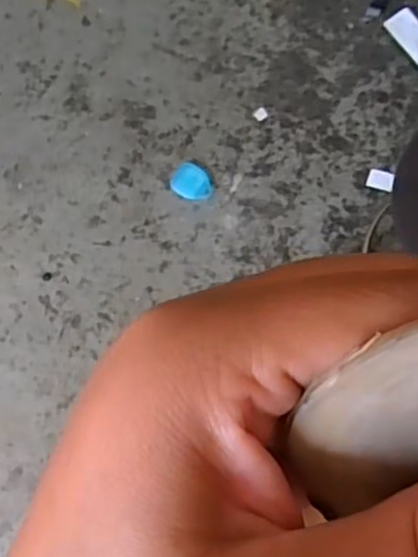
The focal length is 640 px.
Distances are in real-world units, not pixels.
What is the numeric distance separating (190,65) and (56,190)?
0.39 metres

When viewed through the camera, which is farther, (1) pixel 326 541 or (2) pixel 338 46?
(2) pixel 338 46

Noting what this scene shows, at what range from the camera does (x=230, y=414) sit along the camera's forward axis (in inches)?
3.77

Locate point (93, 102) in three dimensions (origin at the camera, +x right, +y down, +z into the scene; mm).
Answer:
(-253, -371, 1443)

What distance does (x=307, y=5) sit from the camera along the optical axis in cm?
147.1

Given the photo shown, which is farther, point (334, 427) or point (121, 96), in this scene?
point (121, 96)

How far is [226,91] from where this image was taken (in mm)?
1436

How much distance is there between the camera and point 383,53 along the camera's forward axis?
4.713 feet

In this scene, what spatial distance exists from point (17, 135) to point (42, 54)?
18.9cm

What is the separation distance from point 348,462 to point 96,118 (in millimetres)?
1399

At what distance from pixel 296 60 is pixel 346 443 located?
4.658 ft

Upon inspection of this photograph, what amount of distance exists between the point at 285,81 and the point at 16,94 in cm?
58.2

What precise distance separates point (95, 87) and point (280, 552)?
1.45 m

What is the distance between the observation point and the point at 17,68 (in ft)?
4.82

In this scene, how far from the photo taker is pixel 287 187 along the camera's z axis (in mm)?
1379

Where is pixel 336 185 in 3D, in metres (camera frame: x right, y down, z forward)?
(0.257, -0.182, 1.379)

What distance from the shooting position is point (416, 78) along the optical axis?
141.7cm

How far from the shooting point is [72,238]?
1.39 meters

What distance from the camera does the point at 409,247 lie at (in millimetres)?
914

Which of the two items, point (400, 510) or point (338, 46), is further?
point (338, 46)

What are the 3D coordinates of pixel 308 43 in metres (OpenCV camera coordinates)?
(0.203, -0.480, 1.448)
